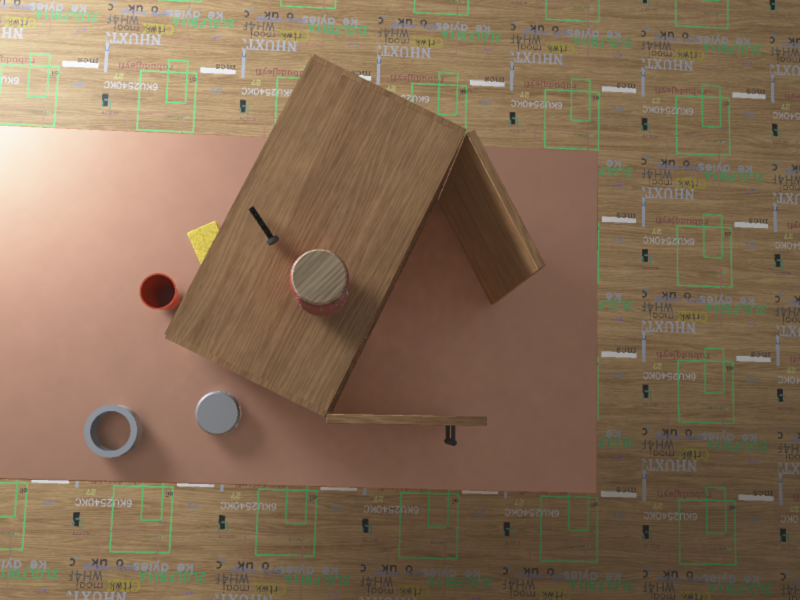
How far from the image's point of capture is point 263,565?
2449mm

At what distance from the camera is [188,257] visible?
189.6cm

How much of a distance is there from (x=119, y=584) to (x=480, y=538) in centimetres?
93.3

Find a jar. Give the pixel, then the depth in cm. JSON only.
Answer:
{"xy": [320, 282], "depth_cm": 128.7}

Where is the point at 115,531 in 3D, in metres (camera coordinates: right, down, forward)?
(-0.729, 0.594, 2.440)

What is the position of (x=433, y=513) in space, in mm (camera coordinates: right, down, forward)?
(88, 558, 2489)

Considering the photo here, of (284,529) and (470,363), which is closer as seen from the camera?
(470,363)

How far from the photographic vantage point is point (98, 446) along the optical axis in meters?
1.807

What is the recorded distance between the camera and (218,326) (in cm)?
141.0

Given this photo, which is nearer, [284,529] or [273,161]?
[273,161]

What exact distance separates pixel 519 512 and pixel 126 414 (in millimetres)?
1137

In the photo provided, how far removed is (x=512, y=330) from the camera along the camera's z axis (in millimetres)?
1914

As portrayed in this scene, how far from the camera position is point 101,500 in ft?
8.028

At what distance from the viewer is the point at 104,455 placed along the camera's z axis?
179.4 centimetres

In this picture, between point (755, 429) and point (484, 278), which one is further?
point (755, 429)

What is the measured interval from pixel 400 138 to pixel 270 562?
1396 millimetres

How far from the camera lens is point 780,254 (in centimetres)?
262.5

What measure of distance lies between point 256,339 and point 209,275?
11.9 cm
